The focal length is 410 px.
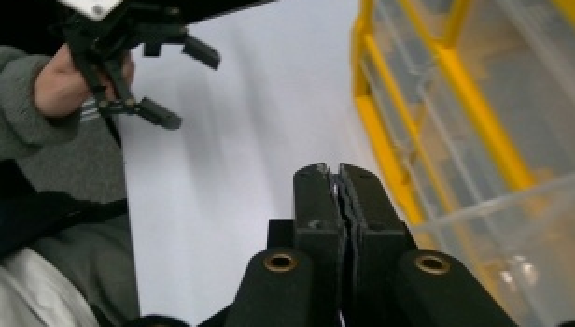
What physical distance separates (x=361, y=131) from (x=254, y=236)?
0.174 m

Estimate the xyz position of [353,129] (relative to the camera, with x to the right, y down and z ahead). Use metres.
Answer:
(0.079, -0.040, 0.481)

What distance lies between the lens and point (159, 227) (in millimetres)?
451

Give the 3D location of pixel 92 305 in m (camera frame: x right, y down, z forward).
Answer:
(-0.246, 0.179, 0.507)

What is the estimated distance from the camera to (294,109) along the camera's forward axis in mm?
507

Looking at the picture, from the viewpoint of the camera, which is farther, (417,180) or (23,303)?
(23,303)

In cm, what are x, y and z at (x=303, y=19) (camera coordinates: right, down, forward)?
(2.3, -20.6, 58.1)

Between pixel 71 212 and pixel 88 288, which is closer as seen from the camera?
pixel 88 288

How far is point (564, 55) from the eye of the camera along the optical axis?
153 mm

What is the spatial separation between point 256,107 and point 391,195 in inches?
7.96

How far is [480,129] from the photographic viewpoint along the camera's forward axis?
230 mm

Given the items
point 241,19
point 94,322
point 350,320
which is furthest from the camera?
point 241,19

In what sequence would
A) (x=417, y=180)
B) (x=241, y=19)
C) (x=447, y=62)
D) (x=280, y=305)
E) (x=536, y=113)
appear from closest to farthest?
(x=280, y=305) → (x=536, y=113) → (x=447, y=62) → (x=417, y=180) → (x=241, y=19)

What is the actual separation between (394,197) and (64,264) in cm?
42.5

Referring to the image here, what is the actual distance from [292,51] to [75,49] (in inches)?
11.01

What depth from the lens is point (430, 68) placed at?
0.266m

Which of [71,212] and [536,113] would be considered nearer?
[536,113]

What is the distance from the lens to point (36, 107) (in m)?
0.421

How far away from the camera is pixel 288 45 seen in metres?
0.560

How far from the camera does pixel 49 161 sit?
135.7 centimetres

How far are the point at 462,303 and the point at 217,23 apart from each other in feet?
1.964

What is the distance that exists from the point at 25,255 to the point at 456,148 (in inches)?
21.75

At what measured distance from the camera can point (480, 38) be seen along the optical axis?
21.6 cm
